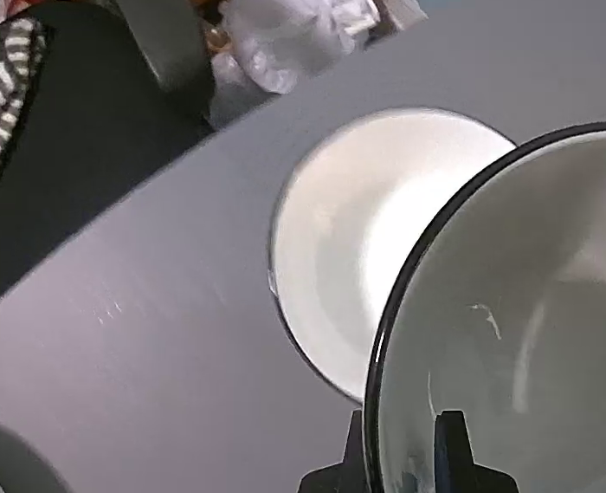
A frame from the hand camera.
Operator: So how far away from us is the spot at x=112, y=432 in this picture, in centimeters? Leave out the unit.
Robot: 23.7
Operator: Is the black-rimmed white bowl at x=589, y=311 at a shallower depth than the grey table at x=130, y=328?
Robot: Yes.
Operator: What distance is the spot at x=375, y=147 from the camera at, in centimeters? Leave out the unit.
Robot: 19.1
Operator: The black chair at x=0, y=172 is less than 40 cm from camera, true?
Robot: No.
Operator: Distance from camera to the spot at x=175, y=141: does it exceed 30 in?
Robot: No.
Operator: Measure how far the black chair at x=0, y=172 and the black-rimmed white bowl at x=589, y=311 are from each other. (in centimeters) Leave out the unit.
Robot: 54.9
